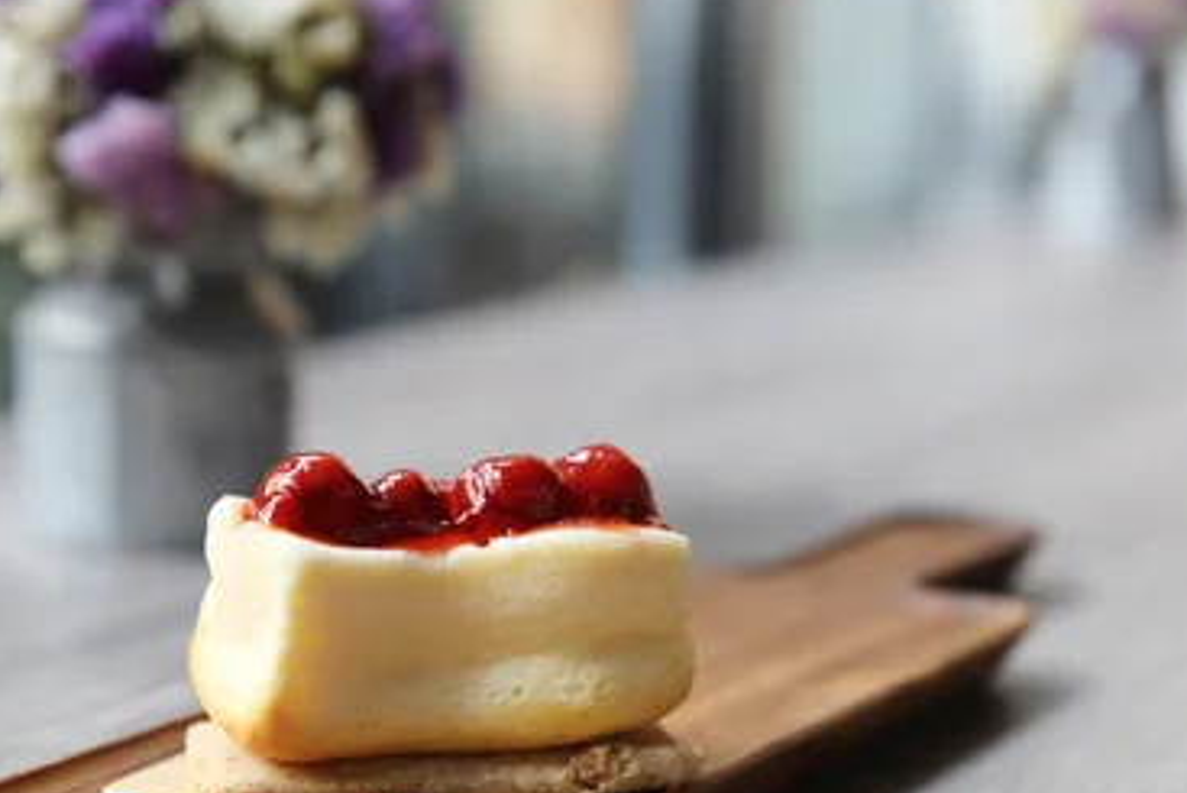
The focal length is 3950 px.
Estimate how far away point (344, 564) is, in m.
0.708
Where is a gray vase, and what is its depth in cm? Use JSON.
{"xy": [143, 409], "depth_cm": 103.5}
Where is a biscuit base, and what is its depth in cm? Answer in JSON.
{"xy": [431, 778], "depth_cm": 72.9}
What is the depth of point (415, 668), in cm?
72.1
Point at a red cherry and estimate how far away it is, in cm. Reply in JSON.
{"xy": [318, 500], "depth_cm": 71.3}
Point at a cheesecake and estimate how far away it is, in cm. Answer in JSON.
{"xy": [441, 610], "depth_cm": 71.8}
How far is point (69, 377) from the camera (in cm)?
104.2
